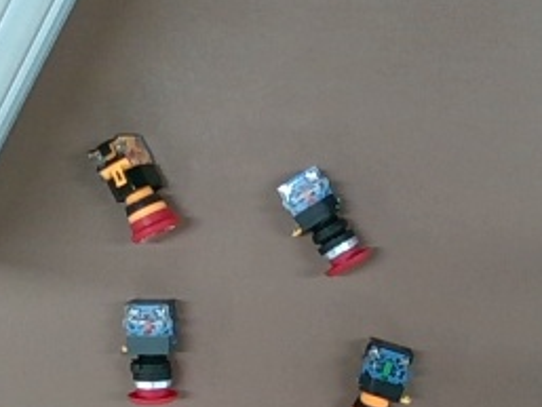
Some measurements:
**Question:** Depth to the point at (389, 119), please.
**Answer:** The point at (389, 119) sits about 61.3 centimetres away.

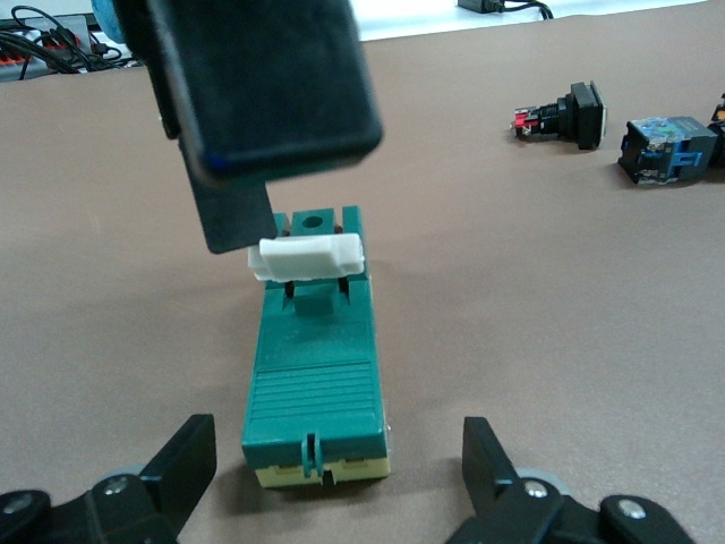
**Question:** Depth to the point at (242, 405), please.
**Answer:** The point at (242, 405) sits about 17.3 centimetres away.

